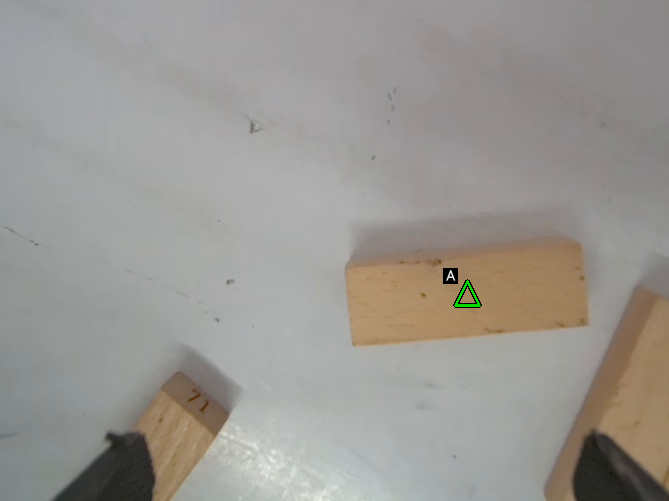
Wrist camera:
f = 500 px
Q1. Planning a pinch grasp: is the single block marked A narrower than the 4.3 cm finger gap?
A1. yes

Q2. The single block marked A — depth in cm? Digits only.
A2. 15.7

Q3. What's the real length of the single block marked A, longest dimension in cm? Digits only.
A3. 7.5

